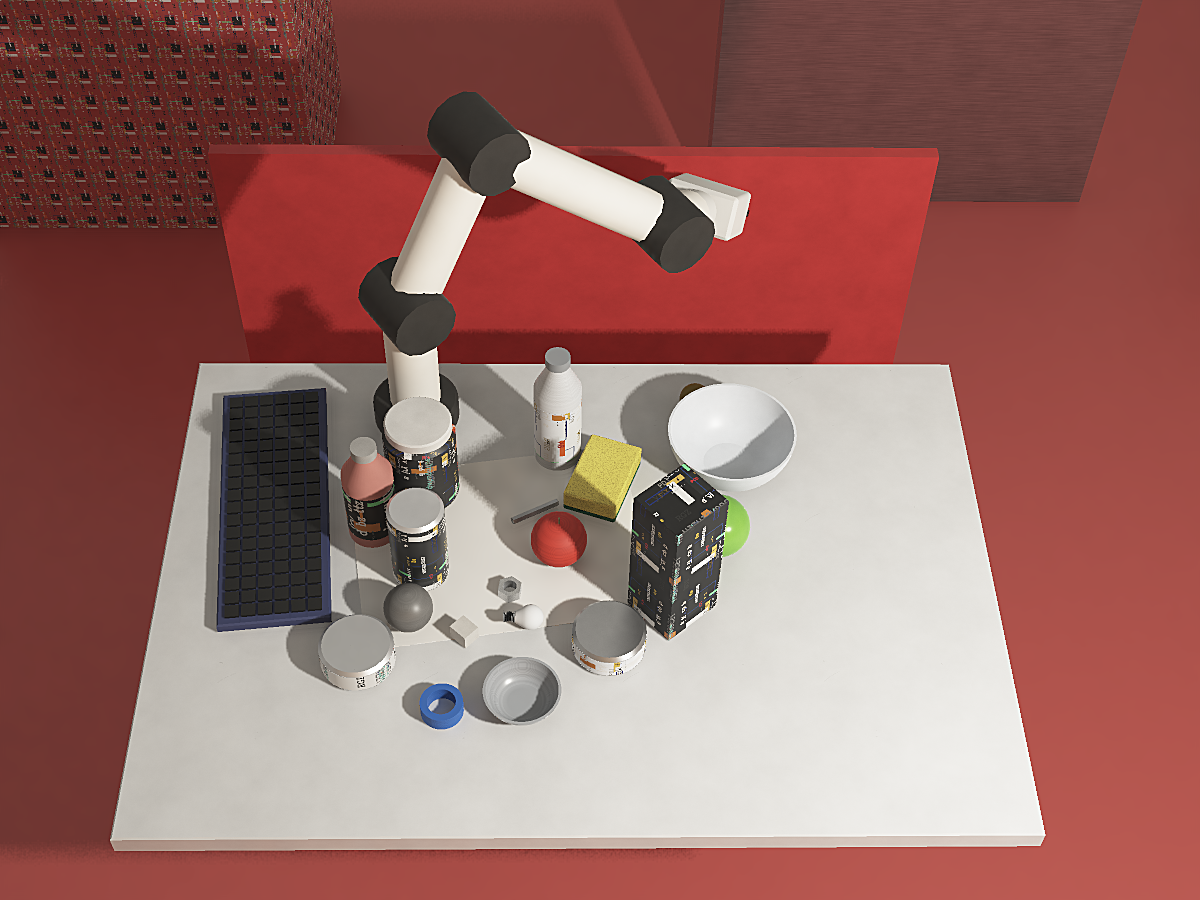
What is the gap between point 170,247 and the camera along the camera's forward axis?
3.477 m

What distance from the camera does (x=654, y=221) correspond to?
1.971m

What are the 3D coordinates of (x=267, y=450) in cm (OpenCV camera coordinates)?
(-41.3, 0.1, 208.2)

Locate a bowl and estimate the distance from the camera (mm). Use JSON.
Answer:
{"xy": [522, 691], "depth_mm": 1878}

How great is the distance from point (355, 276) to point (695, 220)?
698 millimetres

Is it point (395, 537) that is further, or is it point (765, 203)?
point (765, 203)

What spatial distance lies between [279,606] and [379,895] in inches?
31.79

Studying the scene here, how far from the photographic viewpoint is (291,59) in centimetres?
318.7

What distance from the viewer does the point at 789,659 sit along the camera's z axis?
6.291 ft

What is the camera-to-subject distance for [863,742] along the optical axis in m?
1.849

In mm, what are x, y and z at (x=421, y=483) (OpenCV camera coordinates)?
(-212, 40, 1988)

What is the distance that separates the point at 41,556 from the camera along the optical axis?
296.1cm

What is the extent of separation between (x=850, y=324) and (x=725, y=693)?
34.12 inches

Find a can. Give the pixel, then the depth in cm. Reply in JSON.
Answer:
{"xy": [609, 637], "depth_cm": 188.9}

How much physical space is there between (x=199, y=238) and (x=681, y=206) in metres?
1.791

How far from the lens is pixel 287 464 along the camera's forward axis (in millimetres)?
2066

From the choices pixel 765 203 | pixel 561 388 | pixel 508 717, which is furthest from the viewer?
pixel 765 203

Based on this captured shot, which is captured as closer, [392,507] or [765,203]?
[392,507]

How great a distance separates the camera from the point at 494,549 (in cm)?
200.9
